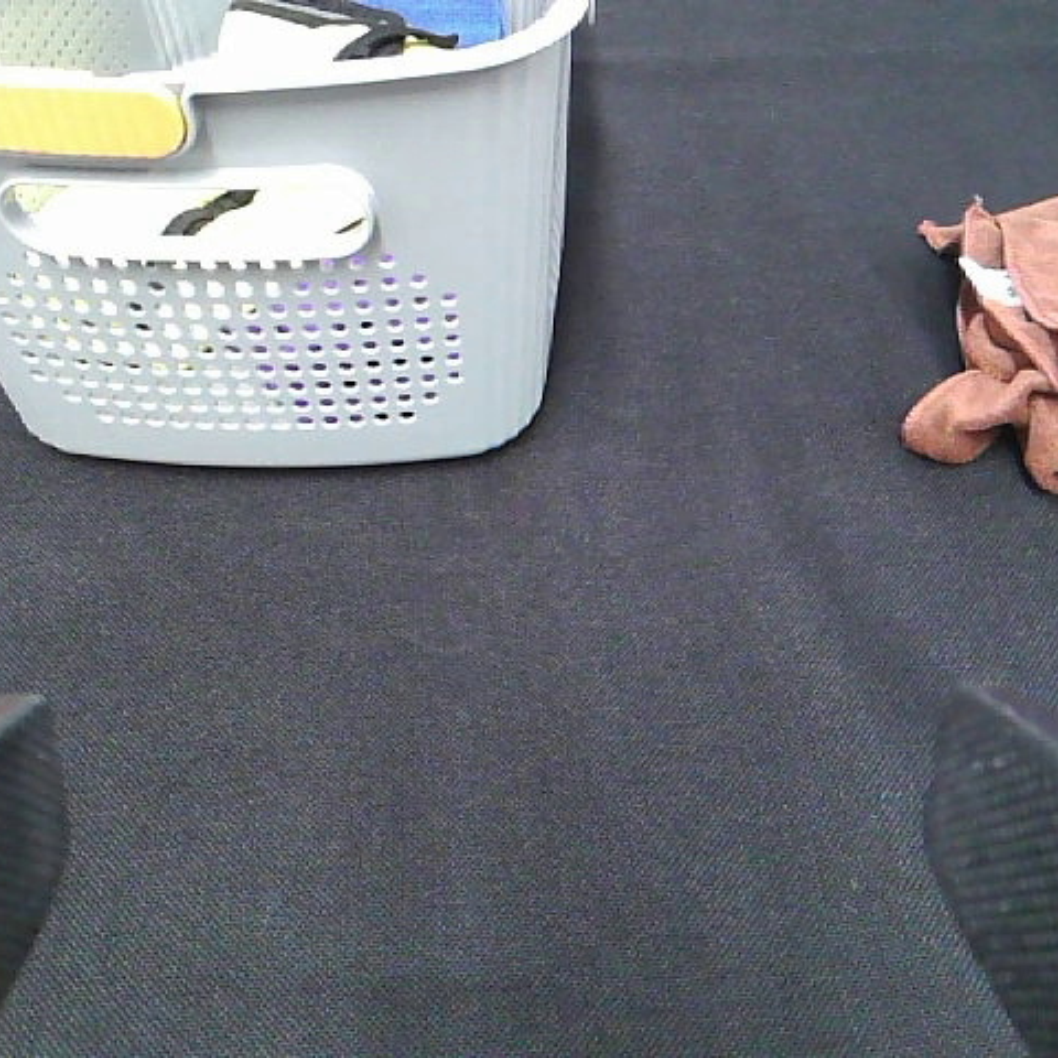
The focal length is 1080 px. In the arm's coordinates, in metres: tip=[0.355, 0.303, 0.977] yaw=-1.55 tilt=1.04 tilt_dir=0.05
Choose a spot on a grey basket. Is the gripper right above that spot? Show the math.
Grey basket: pixel (283, 307)
Where the gripper would land: below the image
Offset right in the image ≈ -0.075 m
Offset up in the image ≈ 0.231 m
Image right, in the arm's axes = (cos(yaw), sin(yaw)) = (cos(-1.55), sin(-1.55)) = (0.021, -1.000)
Image up, in the arm's axes = (-sin(yaw), cos(yaw)) = (1.000, 0.021)
Move = offset right · image right + offset up · image up = -0.075 · (0.021, -1.000) + 0.231 · (1.000, 0.021) = (0.229, 0.080) m
Goal = tip + move = (0.355, 0.303) + (0.229, 0.080) = (0.584, 0.383) m
Distance to move = √(0.229² + 0.080²) = 0.243 m
Lined up (within 0.02 m)? 0.243 ≥ 0.02, so no
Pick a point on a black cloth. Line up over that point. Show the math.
Black cloth: pixel (523, 620)
Where the gripper would land: below the image
Offset right in the image ≈ 0.006 m
Offset up in the image ≈ 0.160 m
Image right, in the arm's axes = (cos(yaw), sin(yaw)) = (cos(-1.55), sin(-1.55)) = (0.021, -1.000)
Image up, in the arm's axes = (-sin(yaw), cos(yaw)) = (1.000, 0.021)
Move = offset right · image right + offset up · image up = 0.006 · (0.021, -1.000) + 0.160 · (1.000, 0.021) = (0.160, -0.003) m
Goal = tip + move = (0.355, 0.303) + (0.160, -0.003) = (0.515, 0.300) m
Distance to move = √(0.160² + (-0.003)²) = 0.160 m
Lined up before the move (within 0.02 m)? 0.160 ≥ 0.02, so no
